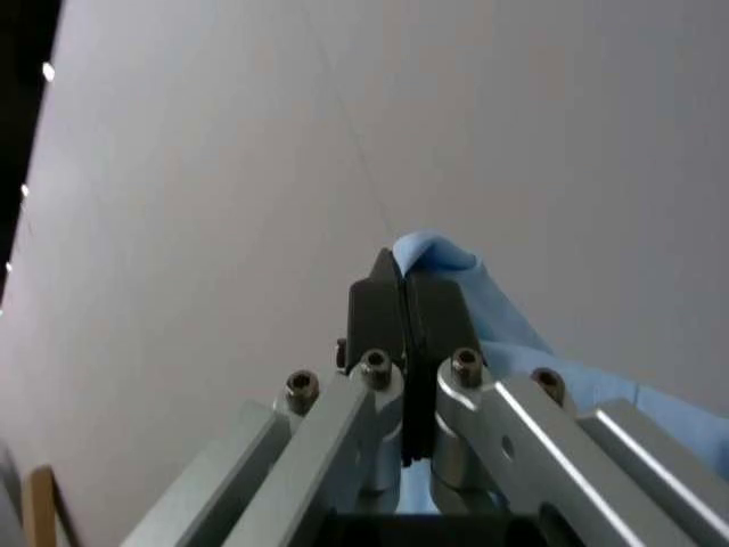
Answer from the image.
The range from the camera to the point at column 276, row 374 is 0.825 m.
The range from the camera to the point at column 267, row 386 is 0.854 m.
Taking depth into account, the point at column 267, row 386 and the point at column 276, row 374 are 0.049 m apart.
